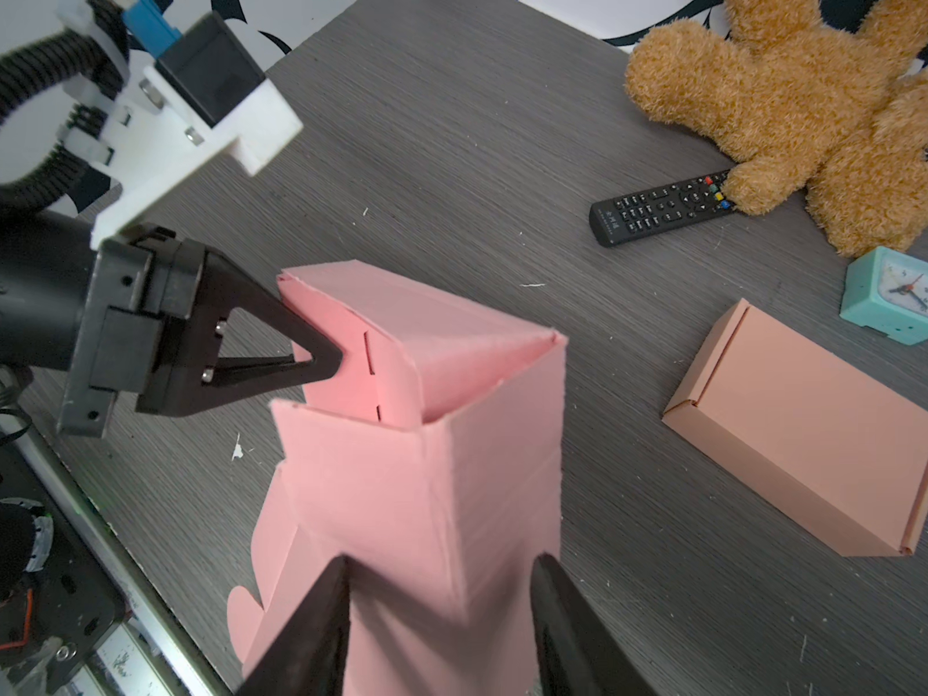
Q1. Starting at the gripper's fingertips, how far do you go along each camera axis (x right, y up, z backward) to get to the black remote? Answer in cm as x, y, z.
A1. (18.3, 17.0, -27.2)

